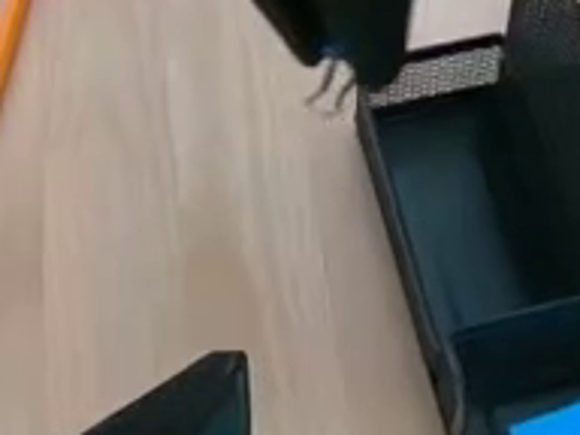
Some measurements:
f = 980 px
**Question:** Tell me the distance between the camera and the spot at pixel (421, 161). Answer in centimeters. Answer in JSON.
**Answer:** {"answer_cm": 34}

**Question:** Between the spot at pixel (270, 16) and the spot at pixel (125, 52), how far is it, in centimeters? Answer in JSON.
**Answer:** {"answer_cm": 16}

**Question:** Can you tell how far the spot at pixel (270, 16) is from the camera, in centimeters? Answer in JSON.
**Answer:** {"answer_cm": 22}

**Question:** Need to know the nearer one: the spot at pixel (125, 52) or the spot at pixel (40, 394). Answer in JSON.
**Answer:** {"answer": "spot at pixel (40, 394)"}

**Question:** Tell me the distance between the camera and the spot at pixel (182, 312). Answer in centimeters. Answer in JSON.
**Answer:** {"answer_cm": 33}

**Question:** Depth of the spot at pixel (209, 98) from the viewer, in centimeters? Answer in JSON.
**Answer:** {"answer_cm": 36}

**Question:** From the camera, how far is the spot at pixel (427, 176), in centimeters? Answer in JSON.
**Answer:** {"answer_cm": 34}

**Question:** How far is the spot at pixel (40, 394) away from the spot at pixel (427, 176), in centimeters? Answer in JSON.
**Answer:** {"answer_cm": 15}

